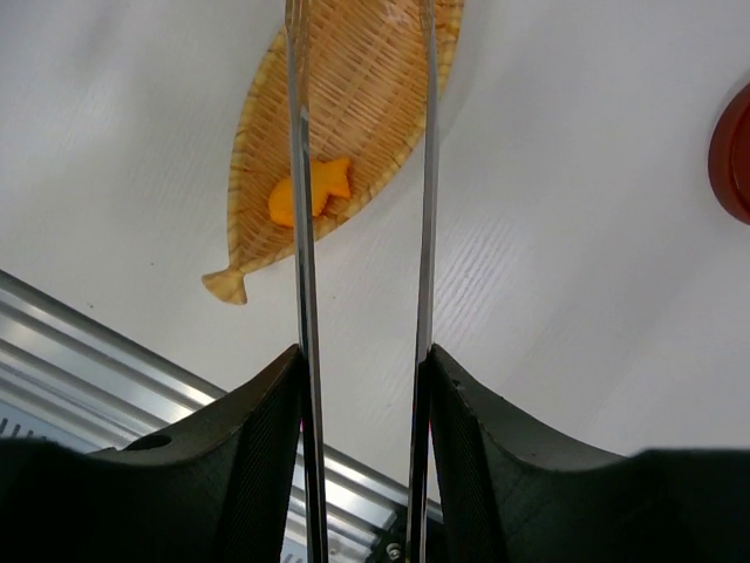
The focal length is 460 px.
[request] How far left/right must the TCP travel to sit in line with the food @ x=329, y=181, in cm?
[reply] About 2.6 cm to the left, I think.
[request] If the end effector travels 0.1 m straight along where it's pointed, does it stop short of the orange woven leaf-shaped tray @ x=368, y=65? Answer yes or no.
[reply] Yes
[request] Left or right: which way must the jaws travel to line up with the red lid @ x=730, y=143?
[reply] I'm going with right.
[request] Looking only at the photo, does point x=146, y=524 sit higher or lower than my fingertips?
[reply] Point x=146, y=524 is lower in the photo.
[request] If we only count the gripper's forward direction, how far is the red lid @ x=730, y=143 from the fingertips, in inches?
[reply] Roughly 7.5 in.
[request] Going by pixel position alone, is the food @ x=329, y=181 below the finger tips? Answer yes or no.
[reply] No.
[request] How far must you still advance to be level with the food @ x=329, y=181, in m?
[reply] 0.167 m forward.
